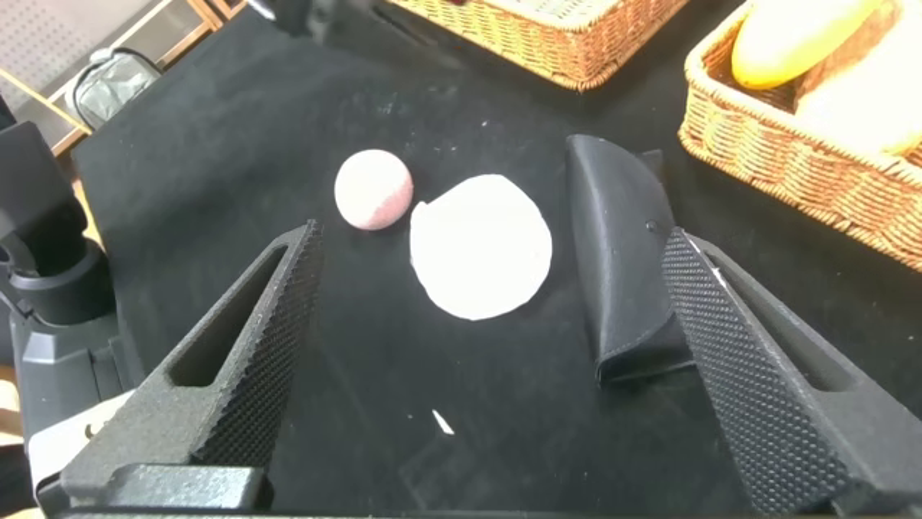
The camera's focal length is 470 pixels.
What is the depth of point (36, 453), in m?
0.427
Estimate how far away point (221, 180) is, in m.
0.525
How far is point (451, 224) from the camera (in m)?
0.351
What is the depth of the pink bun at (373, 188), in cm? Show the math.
Real span ≈ 6.7 cm
Edges: (373, 150), (373, 229)
Span in the image = 229 - 150 = 79 px
Depth = focal length × real span / span in the image = 470 × 6.7 / 79 = 39.9 cm
